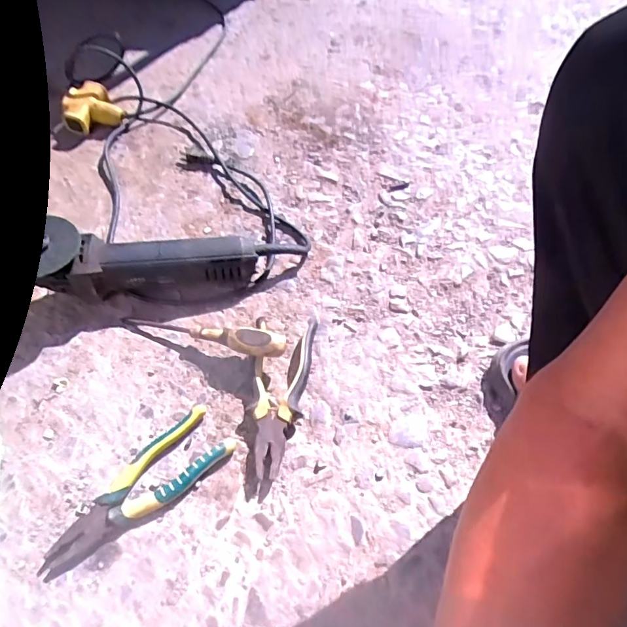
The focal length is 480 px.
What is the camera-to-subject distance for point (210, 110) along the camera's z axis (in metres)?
0.865

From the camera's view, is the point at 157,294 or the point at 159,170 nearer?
the point at 157,294

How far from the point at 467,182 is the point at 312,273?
304mm

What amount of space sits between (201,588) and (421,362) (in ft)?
1.114

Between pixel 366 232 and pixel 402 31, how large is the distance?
23.94 inches

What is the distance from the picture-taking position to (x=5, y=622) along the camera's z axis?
43.5 centimetres

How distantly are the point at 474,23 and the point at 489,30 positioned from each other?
1.71 inches

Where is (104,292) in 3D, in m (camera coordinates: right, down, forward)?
(-0.261, -0.027, 0.600)

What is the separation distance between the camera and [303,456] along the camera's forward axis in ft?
1.720

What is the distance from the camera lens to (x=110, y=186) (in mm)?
748

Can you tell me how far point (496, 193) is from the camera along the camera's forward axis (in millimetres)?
745

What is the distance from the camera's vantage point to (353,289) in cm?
65.0

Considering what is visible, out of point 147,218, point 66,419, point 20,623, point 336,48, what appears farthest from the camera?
point 336,48

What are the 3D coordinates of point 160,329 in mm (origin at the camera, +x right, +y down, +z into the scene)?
(-194, 20, 607)

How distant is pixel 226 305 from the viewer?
64.1cm

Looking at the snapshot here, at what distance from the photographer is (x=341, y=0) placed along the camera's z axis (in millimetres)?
1141

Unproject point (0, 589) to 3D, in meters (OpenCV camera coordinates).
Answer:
(-0.294, 0.259, 0.450)

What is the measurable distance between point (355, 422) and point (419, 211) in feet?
1.157

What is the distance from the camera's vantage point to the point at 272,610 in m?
0.445

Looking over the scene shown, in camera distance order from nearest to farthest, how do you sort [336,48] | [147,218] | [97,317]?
1. [97,317]
2. [147,218]
3. [336,48]

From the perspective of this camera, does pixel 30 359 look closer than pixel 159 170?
Yes

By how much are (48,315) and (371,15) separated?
975mm

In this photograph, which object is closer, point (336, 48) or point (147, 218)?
point (147, 218)
